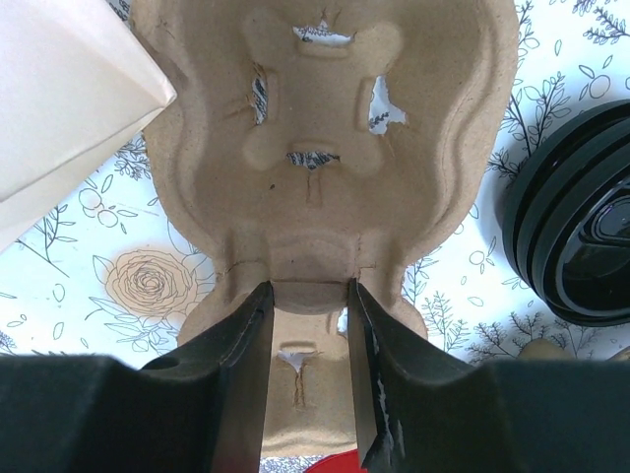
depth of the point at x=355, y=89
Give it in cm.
around 14.5 centimetres
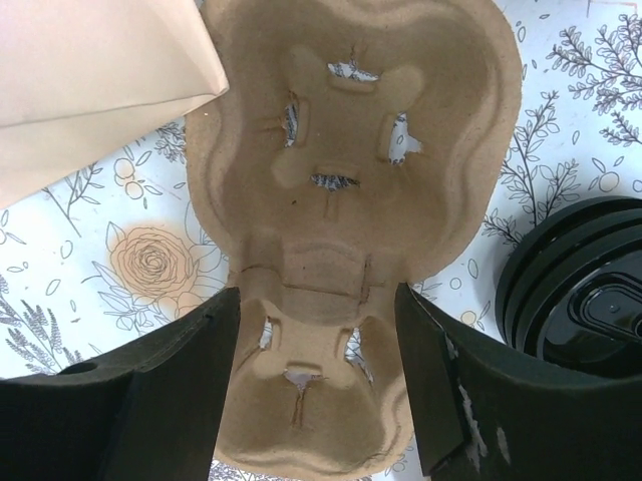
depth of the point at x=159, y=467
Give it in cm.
around 7.9 centimetres
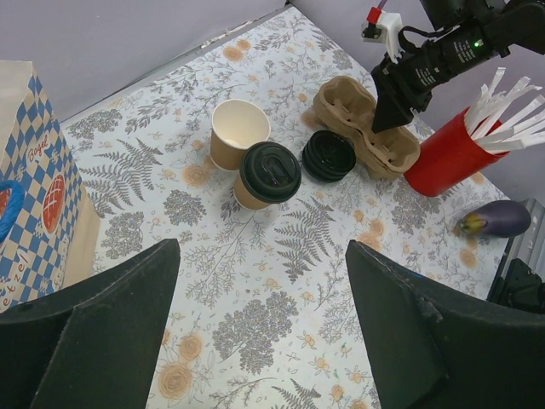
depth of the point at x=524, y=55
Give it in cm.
around 61.8 centimetres
